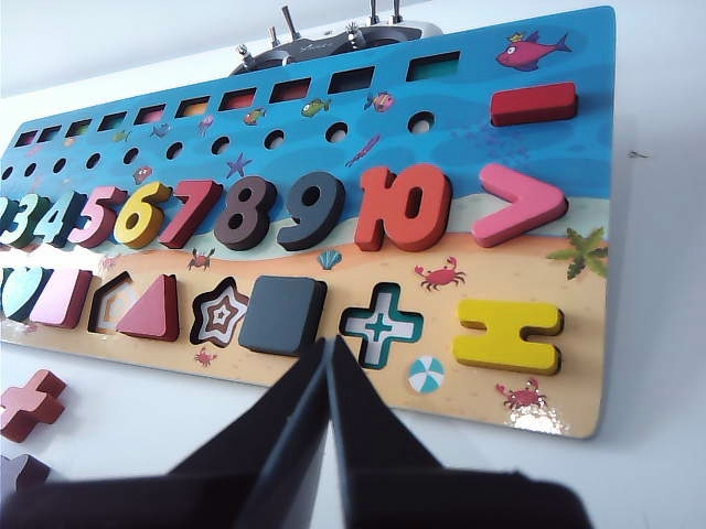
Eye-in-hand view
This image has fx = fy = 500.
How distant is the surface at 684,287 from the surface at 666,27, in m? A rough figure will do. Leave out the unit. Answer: 0.23
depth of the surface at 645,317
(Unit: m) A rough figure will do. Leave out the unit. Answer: 0.18
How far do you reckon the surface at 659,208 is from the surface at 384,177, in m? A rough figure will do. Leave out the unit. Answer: 0.12
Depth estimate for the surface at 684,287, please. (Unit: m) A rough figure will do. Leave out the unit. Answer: 0.19
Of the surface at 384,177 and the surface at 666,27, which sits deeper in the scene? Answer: surface at 666,27
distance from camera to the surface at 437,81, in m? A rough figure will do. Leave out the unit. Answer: 0.24
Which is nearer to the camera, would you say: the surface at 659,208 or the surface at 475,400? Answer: surface at 475,400
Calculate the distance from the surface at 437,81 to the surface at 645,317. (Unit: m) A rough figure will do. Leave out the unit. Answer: 0.14
